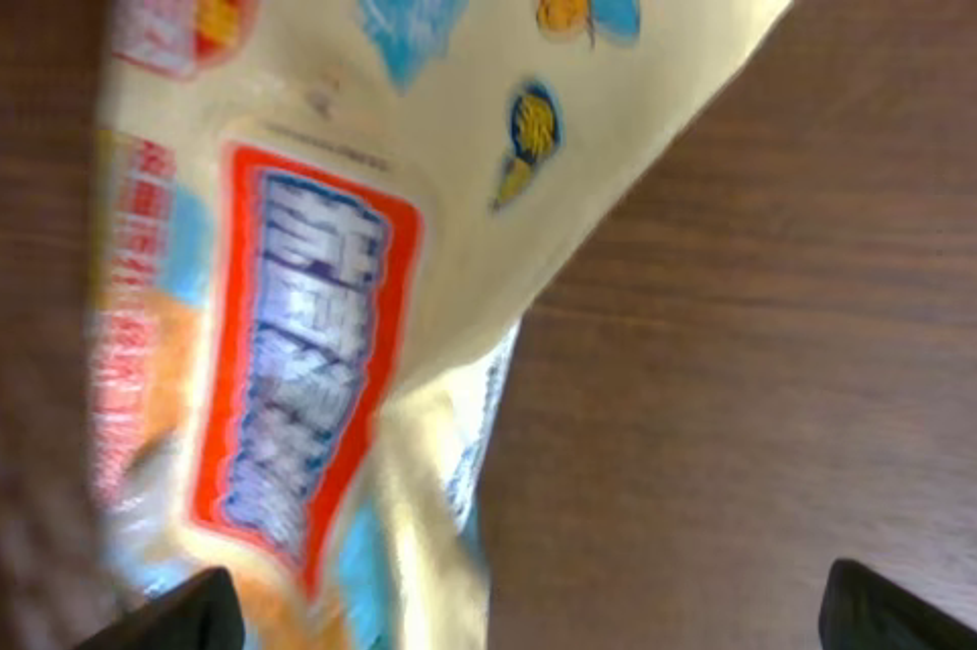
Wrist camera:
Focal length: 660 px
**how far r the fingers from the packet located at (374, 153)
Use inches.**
around 3.0 inches

